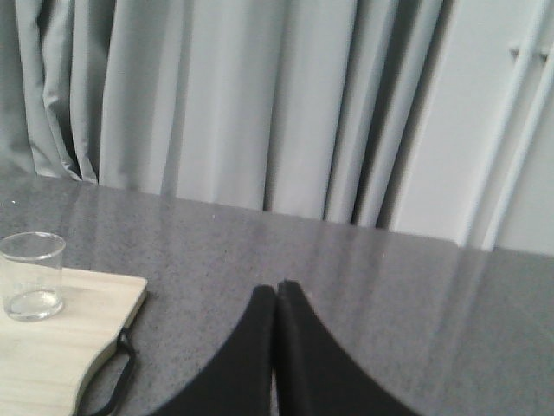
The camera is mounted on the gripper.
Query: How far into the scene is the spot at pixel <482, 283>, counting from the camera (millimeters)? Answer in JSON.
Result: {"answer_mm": 613}
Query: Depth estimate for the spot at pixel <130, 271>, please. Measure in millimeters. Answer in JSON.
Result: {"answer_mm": 488}
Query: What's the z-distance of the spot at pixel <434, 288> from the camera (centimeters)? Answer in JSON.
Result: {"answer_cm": 57.5}
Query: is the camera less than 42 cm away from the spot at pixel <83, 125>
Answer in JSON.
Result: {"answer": false}
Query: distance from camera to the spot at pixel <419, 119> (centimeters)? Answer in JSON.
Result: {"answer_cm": 72.1}
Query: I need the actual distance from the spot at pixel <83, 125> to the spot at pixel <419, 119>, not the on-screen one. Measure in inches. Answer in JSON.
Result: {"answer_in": 22.1}
